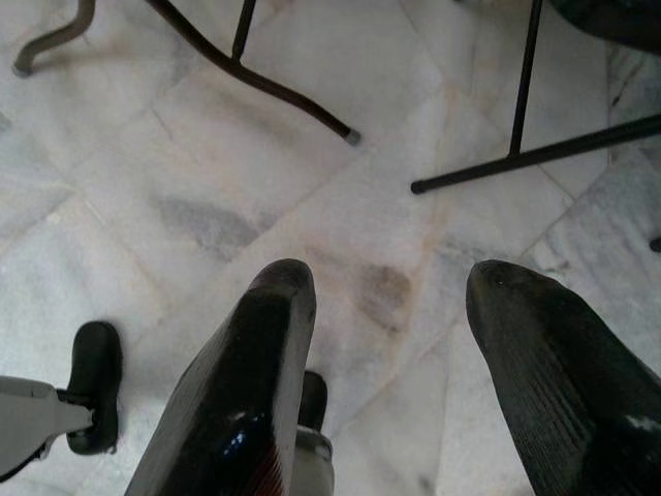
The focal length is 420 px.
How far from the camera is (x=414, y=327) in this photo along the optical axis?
688mm

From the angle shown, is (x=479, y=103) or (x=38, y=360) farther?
(x=479, y=103)

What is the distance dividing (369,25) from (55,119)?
0.609m

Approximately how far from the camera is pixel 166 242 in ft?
2.307

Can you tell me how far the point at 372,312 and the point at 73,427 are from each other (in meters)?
0.437

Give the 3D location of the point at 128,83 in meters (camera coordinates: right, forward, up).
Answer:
(-0.371, 0.766, 0.300)

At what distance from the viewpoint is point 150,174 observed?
28.64 inches

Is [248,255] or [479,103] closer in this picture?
[248,255]

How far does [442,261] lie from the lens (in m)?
0.712

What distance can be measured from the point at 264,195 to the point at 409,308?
31.0 centimetres

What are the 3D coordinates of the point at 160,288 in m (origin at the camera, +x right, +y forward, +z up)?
(-0.279, 0.687, -0.069)

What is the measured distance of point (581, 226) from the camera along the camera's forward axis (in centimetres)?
73.7

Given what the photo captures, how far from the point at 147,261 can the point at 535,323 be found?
71.2cm

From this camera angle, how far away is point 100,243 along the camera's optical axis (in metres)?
0.701

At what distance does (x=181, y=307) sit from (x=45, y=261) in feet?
0.791

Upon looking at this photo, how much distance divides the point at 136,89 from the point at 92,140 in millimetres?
122

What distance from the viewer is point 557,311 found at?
7.0 cm

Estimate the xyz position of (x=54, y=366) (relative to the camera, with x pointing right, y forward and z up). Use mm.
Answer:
(-435, 660, -187)

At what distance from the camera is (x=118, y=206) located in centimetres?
71.5

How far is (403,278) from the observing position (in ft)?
2.309

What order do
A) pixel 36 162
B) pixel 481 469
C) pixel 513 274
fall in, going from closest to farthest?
pixel 513 274
pixel 481 469
pixel 36 162

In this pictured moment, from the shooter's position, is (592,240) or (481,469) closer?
(481,469)

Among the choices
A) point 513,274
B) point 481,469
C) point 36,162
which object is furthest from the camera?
point 36,162
